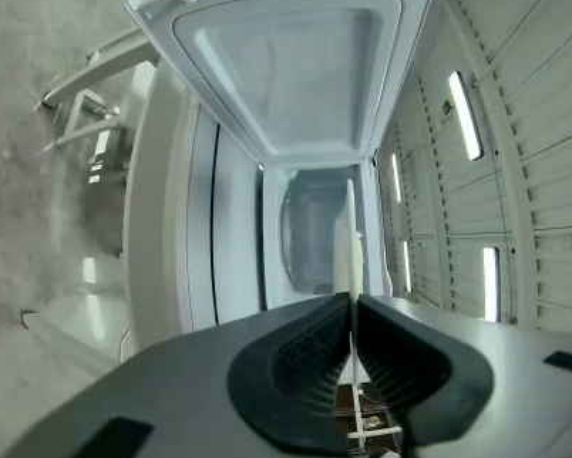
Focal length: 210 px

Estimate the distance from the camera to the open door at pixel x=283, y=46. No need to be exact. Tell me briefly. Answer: Estimated at 6 inches.
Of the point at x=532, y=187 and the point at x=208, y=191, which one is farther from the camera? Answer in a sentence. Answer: The point at x=532, y=187 is farther.
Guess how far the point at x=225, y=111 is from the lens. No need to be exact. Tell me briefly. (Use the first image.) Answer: About 10 inches from the camera.
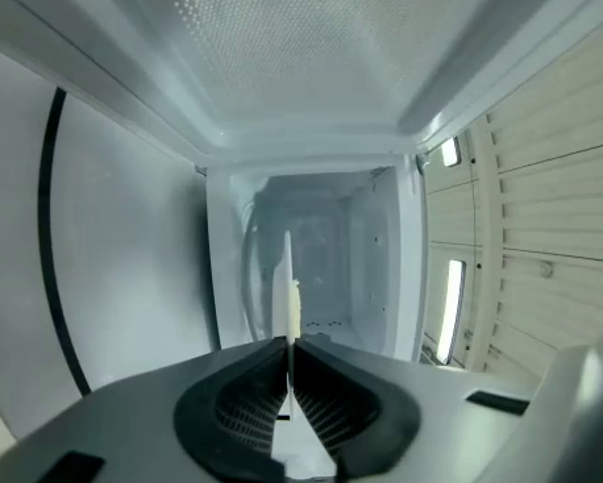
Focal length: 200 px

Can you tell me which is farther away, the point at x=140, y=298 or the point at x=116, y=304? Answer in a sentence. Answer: The point at x=140, y=298, it's more distant.
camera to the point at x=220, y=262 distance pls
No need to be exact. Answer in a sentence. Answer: I'd say 7 inches.
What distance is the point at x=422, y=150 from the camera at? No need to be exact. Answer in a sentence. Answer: Its depth is about 6 inches.
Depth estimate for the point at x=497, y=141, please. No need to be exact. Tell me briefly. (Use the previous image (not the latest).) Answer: 52 inches or so.
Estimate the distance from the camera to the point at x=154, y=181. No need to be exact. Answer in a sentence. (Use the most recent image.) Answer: The depth is 5 inches.
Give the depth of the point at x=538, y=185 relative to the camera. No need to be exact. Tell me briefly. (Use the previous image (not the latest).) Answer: Depth: 40 inches.
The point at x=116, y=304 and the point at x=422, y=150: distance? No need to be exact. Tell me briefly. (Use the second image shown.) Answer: Looks like 10 inches.
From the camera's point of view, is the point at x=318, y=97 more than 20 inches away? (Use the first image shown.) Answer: No
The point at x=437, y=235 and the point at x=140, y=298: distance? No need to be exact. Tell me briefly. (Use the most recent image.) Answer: ~122 inches
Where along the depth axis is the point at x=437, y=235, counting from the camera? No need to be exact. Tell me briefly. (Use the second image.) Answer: About 98 inches.
